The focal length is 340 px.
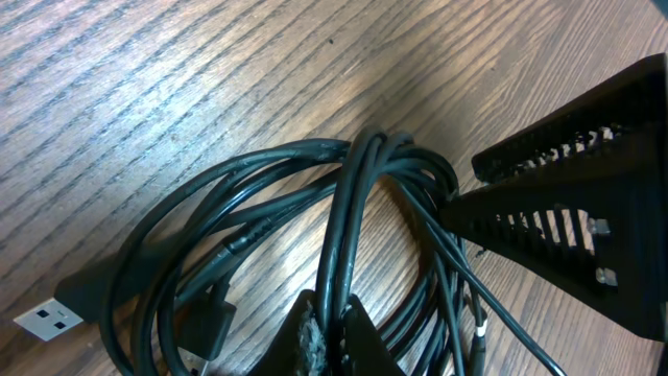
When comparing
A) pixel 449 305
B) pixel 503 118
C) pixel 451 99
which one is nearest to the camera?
pixel 449 305

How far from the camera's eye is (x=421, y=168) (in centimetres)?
14.9

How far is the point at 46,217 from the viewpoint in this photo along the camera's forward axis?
0.103 meters

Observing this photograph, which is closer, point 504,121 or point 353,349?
point 353,349

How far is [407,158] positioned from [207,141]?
0.079m

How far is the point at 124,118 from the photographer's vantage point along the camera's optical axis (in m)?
0.115

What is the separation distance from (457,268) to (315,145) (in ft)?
0.316

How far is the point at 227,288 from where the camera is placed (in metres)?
0.124

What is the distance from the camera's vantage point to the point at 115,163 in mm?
113

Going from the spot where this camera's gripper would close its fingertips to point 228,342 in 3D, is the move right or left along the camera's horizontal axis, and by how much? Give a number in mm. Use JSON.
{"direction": "left", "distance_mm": 39}

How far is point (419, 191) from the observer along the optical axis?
15.6 cm

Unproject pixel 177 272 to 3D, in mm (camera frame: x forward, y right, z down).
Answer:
(112, -52, 27)

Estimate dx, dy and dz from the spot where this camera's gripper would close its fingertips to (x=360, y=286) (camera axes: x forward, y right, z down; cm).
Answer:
(6.1, 1.3, 1.1)

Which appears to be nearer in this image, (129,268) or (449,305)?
(129,268)

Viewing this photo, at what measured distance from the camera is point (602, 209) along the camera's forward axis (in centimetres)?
9.4

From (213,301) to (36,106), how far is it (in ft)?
0.274

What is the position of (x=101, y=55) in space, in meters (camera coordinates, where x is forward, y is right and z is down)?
(0.113, -0.078, -0.045)

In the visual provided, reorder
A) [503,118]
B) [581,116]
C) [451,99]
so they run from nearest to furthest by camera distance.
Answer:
[581,116], [451,99], [503,118]

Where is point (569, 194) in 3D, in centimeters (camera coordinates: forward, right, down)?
(10.1, 7.1, 0.2)

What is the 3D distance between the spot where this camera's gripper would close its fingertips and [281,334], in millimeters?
29

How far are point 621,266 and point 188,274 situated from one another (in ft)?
0.450

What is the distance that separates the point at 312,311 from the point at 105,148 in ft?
0.291

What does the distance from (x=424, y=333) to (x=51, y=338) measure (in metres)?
0.153

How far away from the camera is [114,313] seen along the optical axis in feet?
0.362

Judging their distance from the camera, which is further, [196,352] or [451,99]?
[451,99]

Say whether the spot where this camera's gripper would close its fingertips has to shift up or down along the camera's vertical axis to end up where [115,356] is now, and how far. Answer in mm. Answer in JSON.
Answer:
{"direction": "down", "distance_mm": 18}

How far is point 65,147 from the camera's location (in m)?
0.107
